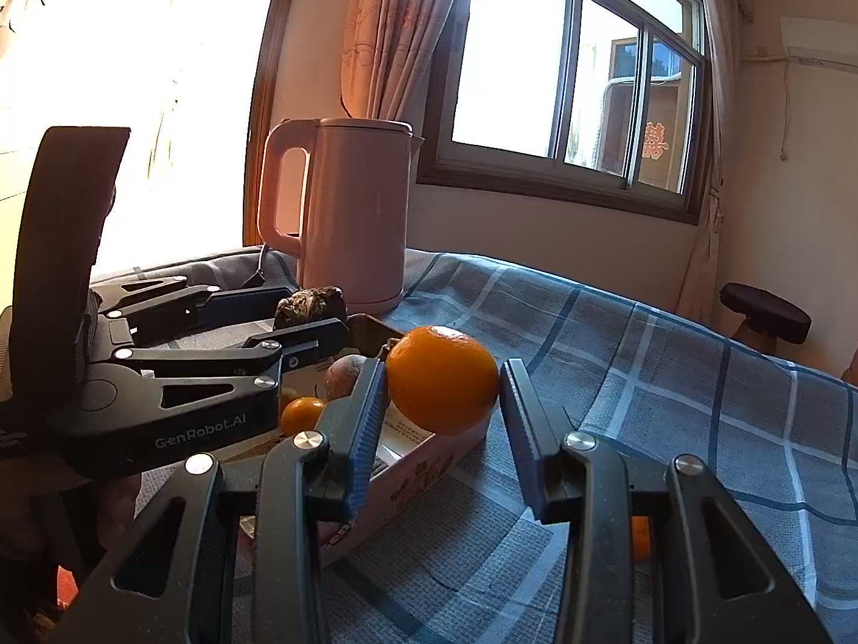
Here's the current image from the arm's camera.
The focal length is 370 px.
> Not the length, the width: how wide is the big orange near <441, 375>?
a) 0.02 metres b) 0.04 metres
b) 0.04 metres
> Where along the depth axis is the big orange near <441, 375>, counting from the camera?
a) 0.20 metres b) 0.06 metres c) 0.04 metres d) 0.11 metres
d) 0.11 metres
